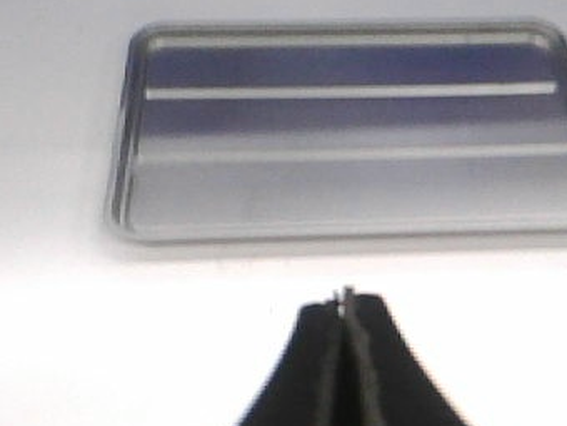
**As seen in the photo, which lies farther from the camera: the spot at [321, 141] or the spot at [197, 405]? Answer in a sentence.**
Checking the spot at [321, 141] against the spot at [197, 405], the farther from the camera turns out to be the spot at [321, 141].

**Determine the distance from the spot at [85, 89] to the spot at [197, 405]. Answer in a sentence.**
The distance of the spot at [85, 89] from the spot at [197, 405] is about 0.183 m.

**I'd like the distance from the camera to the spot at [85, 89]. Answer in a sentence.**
The spot at [85, 89] has a depth from the camera of 0.424 m.

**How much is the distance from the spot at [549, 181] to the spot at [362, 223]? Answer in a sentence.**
A straight line from the spot at [549, 181] to the spot at [362, 223] would be 0.094 m long.

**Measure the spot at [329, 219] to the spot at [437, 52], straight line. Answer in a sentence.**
The estimated distance from the spot at [437, 52] to the spot at [329, 219] is 0.128 m.

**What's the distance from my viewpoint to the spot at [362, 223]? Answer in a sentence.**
In this image, the depth of the spot at [362, 223] is roughly 0.370 m.

